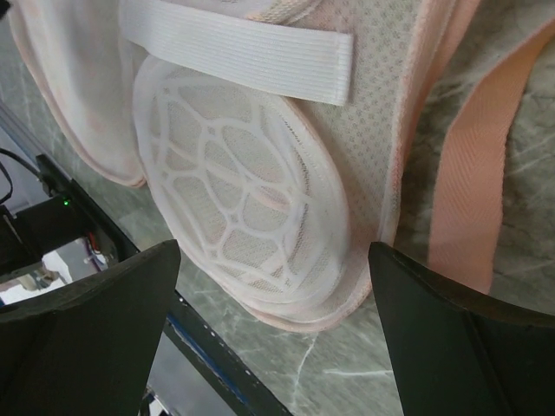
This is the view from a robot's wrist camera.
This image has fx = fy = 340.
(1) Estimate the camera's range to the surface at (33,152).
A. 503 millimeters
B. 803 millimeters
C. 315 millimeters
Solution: A
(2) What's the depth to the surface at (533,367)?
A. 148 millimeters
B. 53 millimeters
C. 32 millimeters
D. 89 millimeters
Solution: B
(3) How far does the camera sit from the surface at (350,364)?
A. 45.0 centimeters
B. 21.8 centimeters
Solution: B
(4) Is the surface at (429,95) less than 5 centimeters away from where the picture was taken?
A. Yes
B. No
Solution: B
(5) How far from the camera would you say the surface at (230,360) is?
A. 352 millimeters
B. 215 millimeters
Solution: A
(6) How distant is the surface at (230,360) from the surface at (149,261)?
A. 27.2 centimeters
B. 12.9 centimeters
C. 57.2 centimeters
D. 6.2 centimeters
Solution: A
